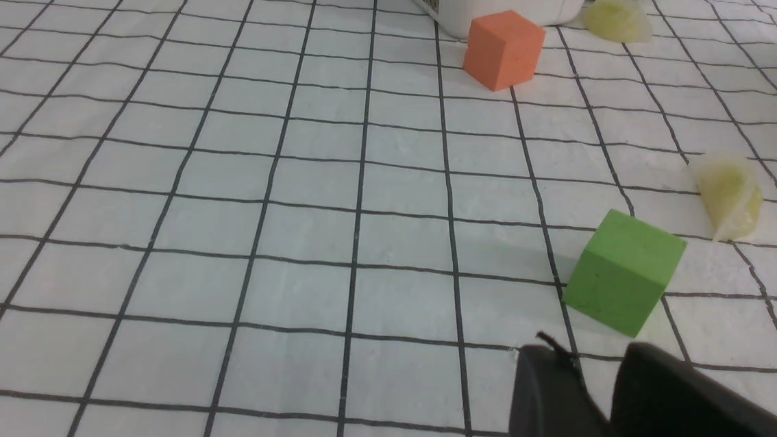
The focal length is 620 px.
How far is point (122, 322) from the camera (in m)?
0.255
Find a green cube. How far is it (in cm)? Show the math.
Location: (630, 258)
Opposite edges: (599, 320), (647, 224)
Size in pixels = √((647 - 599)² + (320 - 224)²) = 107 px
Real size ≈ 4.7 cm
Depth = focal length × real size / size in pixels = 620 × 4.7 / 107 = 27.2 cm
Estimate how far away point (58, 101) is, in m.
0.366
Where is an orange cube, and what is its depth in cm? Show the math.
Location: (505, 39)
Opposite edges: (490, 89), (513, 11)
Size in pixels = √((513 - 490)² + (89 - 11)²) = 81 px
Real size ≈ 5.4 cm
Depth = focal length × real size / size in pixels = 620 × 5.4 / 81 = 41.3 cm
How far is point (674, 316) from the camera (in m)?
0.279
